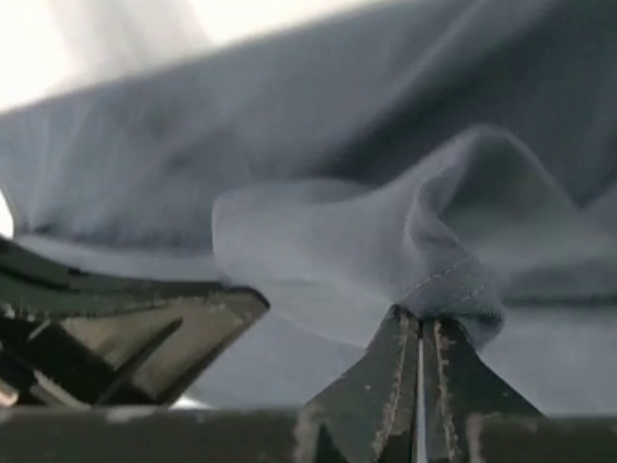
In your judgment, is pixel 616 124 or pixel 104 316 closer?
pixel 616 124

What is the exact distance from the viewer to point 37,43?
1.713 ft

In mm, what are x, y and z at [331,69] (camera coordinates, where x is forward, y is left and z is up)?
(295, -10, 68)

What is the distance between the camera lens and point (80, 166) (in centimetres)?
49.6

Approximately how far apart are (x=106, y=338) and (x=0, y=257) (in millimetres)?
57

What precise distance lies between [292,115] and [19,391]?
16.3 centimetres

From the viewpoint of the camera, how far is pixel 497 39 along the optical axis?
8.85 inches

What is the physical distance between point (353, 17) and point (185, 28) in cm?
13.9

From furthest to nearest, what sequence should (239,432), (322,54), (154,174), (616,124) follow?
(154,174) → (322,54) → (616,124) → (239,432)

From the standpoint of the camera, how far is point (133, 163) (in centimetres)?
44.2

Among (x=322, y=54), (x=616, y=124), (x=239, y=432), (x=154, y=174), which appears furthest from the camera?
(x=154, y=174)

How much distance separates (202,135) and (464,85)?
0.178 m

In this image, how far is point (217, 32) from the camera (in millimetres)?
369

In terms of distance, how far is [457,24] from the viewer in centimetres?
23.3

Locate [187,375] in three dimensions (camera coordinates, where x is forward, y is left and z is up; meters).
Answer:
(0.341, 0.054, -0.066)

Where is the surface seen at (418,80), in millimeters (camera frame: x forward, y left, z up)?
(249, -40, 55)

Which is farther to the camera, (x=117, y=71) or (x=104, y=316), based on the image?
(x=117, y=71)

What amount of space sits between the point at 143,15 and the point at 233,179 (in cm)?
11.7

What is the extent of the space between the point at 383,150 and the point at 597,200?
0.089m

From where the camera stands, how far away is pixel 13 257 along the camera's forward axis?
33.0 cm

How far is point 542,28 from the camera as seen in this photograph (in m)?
0.215

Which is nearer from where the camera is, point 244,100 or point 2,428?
point 2,428

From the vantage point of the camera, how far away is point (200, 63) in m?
0.368
